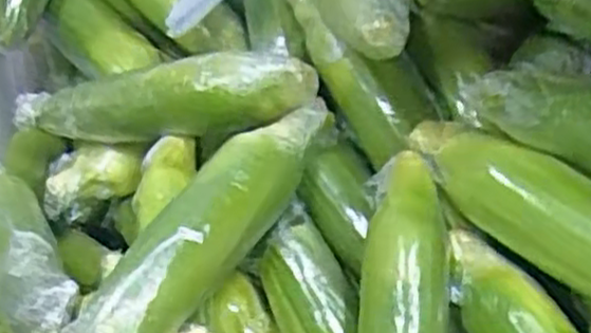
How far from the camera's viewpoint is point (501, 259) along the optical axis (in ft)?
1.69

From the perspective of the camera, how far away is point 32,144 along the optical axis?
70.3 centimetres

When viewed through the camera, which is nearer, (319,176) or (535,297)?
(535,297)

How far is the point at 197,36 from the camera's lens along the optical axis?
64.9 cm

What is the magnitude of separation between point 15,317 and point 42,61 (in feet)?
1.12

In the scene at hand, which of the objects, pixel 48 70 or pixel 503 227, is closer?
pixel 503 227

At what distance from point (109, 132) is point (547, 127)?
0.32m

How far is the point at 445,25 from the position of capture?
583 mm

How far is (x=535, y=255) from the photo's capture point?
510 millimetres

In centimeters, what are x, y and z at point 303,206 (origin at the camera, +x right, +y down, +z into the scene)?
(0.5, 2.8, 56.4)

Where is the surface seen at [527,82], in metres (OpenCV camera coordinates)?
(0.132, -0.047, 0.495)

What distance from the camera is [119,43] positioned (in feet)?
2.20

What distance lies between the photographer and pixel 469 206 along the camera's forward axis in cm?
51.9

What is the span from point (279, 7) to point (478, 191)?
0.693 feet

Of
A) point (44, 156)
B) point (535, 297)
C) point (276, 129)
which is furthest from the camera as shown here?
point (44, 156)

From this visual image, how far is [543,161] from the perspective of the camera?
1.653 ft

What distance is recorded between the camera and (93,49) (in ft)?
2.26

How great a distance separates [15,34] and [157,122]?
5.79 inches

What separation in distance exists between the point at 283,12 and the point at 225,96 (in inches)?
3.65

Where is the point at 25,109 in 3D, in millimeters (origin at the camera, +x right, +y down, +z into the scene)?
(-217, -47, 644)

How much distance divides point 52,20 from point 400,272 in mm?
395

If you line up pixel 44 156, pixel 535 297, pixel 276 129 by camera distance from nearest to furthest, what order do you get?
1. pixel 535 297
2. pixel 276 129
3. pixel 44 156

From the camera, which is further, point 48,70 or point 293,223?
point 48,70
